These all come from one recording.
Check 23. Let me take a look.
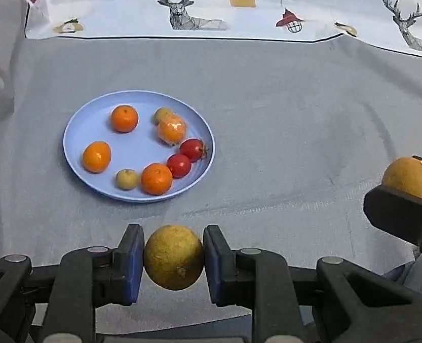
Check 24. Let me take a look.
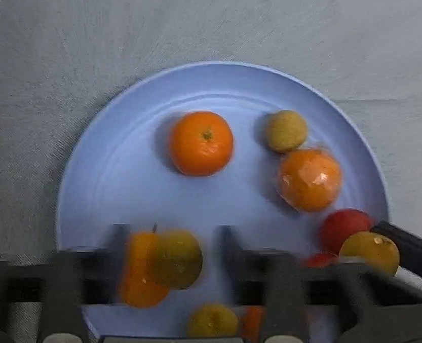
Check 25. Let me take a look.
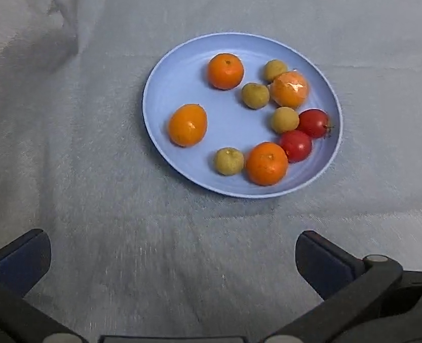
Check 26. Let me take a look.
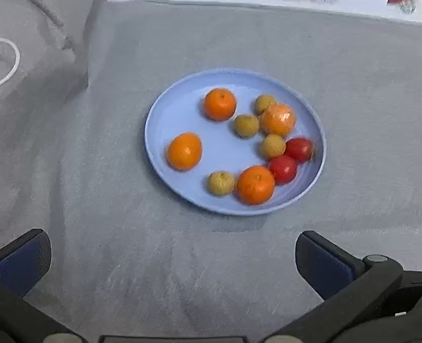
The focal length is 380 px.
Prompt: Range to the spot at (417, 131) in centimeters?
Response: 43.1 centimetres.

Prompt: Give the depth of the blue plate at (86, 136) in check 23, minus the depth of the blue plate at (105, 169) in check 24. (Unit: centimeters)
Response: 26.1 centimetres.

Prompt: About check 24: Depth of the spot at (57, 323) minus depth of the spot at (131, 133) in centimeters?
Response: -14.2 centimetres.

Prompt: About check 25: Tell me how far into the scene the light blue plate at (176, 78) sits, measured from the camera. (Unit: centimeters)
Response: 36.5 centimetres.

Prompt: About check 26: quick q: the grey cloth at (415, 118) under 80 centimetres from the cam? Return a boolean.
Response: True

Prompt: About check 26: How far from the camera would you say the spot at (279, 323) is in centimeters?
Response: 30.4 centimetres.

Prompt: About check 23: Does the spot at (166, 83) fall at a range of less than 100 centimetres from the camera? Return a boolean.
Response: True

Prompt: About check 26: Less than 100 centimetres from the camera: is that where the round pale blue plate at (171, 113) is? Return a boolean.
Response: True

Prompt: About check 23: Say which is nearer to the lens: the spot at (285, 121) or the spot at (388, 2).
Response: The spot at (285, 121).

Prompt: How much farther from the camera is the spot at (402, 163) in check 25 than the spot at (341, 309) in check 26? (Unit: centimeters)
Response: 27.8 centimetres.

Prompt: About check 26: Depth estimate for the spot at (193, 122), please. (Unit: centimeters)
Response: 40.9 centimetres.

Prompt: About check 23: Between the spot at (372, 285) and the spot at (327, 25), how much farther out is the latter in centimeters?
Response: 67.4 centimetres.

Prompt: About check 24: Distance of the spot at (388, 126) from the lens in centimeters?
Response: 25.4 centimetres.

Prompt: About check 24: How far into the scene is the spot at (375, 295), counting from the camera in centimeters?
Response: 8.2 centimetres.

